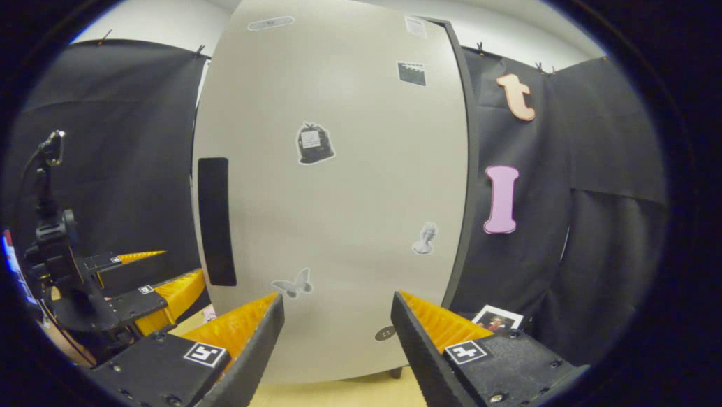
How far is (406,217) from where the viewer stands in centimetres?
28.6

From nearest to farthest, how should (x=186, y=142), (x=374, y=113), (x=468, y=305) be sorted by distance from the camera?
(x=374, y=113) → (x=186, y=142) → (x=468, y=305)

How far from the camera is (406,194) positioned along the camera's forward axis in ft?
0.927

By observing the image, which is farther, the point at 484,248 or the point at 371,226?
the point at 484,248

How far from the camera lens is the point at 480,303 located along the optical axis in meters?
0.837

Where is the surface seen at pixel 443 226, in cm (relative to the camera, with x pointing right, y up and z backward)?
(12.0, -3.7, -30.9)

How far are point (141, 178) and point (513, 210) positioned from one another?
1.535 meters

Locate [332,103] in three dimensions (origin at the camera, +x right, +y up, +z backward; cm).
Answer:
(-3.0, 13.3, -23.6)

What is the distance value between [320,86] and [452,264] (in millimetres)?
342

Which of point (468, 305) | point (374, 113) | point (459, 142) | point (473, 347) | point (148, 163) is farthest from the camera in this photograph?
point (468, 305)

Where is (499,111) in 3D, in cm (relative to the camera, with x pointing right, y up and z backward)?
(65.7, 47.9, -80.9)

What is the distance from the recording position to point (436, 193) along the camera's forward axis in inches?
11.72

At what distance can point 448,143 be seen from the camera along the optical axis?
0.295 metres

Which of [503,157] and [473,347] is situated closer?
[473,347]

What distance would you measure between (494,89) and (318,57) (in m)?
0.999

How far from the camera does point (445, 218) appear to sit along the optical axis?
30.8 centimetres

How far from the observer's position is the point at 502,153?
2.694ft

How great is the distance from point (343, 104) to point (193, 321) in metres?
0.832

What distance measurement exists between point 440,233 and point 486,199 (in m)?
0.666

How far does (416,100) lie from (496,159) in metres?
0.757

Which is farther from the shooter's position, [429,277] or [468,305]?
[468,305]

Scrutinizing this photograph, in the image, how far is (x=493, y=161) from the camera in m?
0.832

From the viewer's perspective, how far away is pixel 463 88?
0.292 meters
